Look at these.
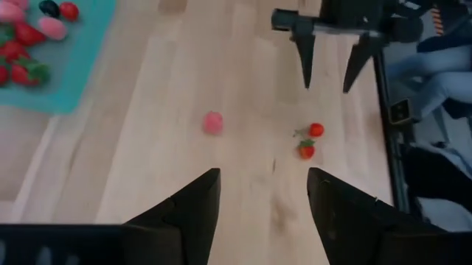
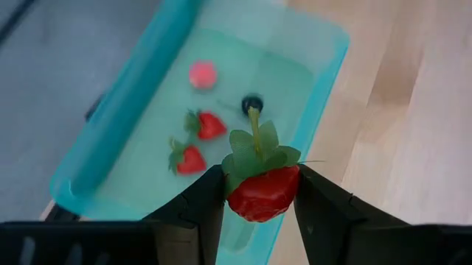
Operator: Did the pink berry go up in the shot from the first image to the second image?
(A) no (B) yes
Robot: B
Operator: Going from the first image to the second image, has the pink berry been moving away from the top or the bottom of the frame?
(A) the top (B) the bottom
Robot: B
